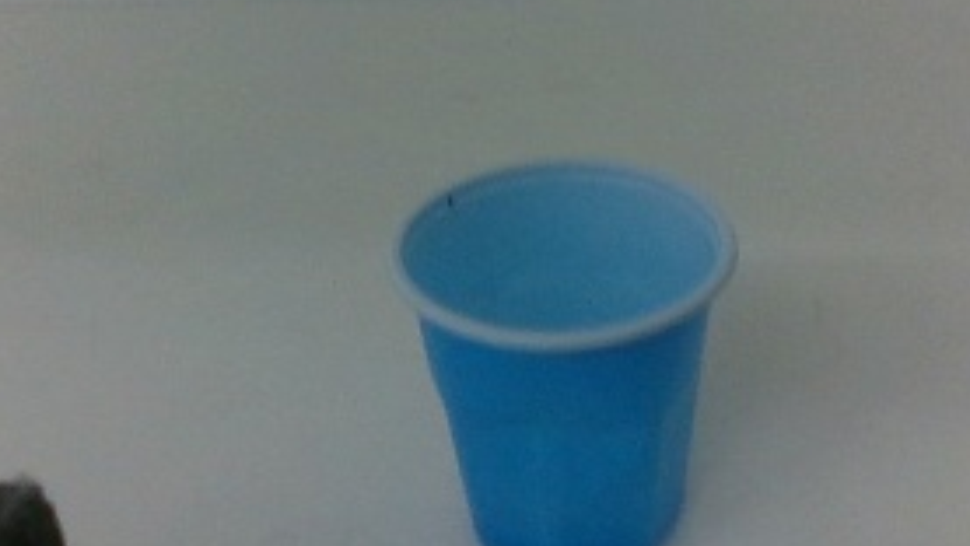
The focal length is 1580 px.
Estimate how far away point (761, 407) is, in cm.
39.8
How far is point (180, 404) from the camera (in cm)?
41.2
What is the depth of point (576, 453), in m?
0.317
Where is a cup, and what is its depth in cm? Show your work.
Pixel: (565, 253)
Edge pixels: (421, 335), (695, 395)
Size in the image = sqrt((695 - 421)^2 + (395 - 335)^2) = 280 px
True size ≈ 5.9 cm
Depth = focal length * true size / size in the image = 1580 * 5.9 / 280 = 33.3 cm
